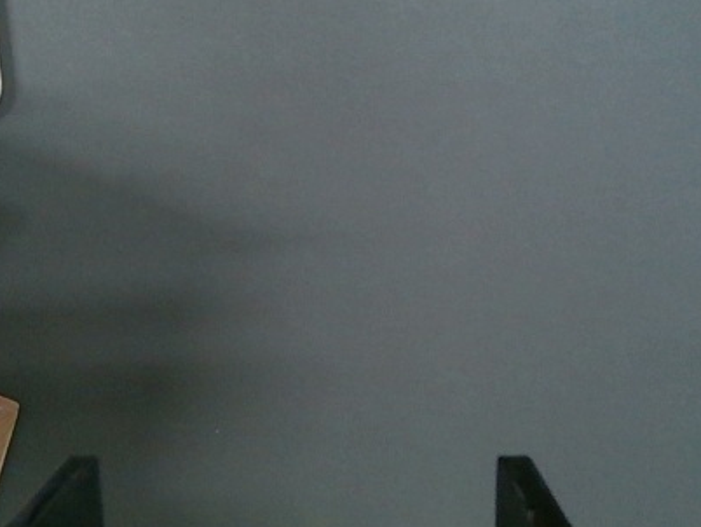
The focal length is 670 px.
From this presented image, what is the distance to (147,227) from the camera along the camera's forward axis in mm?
602

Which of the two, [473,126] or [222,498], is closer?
[473,126]

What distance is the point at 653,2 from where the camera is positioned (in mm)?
565

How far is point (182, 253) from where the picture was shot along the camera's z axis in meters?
0.61

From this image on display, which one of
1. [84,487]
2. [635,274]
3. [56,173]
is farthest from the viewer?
[635,274]

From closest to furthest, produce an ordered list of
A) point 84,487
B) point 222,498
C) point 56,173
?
point 84,487 → point 56,173 → point 222,498

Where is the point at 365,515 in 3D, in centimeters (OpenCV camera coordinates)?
(1.5, 25.4, 68.7)

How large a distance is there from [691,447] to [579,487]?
0.384 ft

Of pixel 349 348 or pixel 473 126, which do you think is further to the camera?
pixel 349 348

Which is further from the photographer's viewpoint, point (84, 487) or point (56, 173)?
point (56, 173)

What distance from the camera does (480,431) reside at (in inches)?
26.27

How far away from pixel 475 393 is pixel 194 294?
0.28 metres

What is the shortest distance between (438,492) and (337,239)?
0.919 feet

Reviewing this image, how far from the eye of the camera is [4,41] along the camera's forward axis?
0.56 metres

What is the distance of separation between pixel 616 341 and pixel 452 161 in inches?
9.32

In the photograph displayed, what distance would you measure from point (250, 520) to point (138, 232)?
312mm

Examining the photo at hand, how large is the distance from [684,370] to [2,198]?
65.8 centimetres

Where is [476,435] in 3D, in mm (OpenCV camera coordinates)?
(124, 168, 668)

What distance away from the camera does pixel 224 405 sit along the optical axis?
0.65m

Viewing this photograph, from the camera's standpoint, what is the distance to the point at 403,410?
658mm

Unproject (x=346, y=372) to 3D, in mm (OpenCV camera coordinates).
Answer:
(-4, 104, 645)

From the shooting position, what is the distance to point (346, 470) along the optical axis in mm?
673

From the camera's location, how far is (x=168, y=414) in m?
0.65
